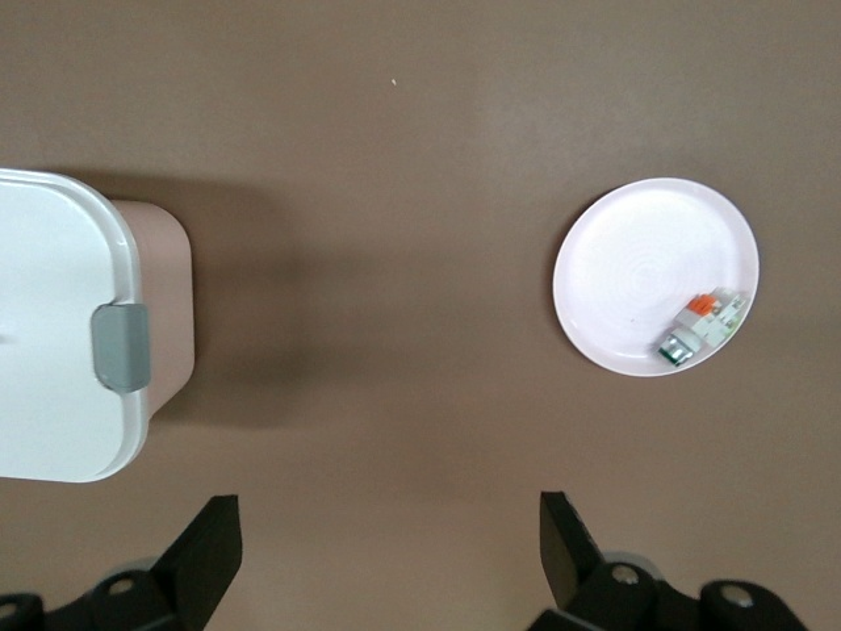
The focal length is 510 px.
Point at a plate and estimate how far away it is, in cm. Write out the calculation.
Location: (661, 242)
Opposite edges: (553, 277), (758, 277)
Apparent size = 758 − 553 = 205 px
Physical size ≈ 18.4 cm
Depth = focal length × physical size ÷ apparent size = 510 × 18.4 ÷ 205 = 45.8 cm
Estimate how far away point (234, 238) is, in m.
0.50
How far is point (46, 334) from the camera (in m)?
0.37
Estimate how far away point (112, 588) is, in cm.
10.2
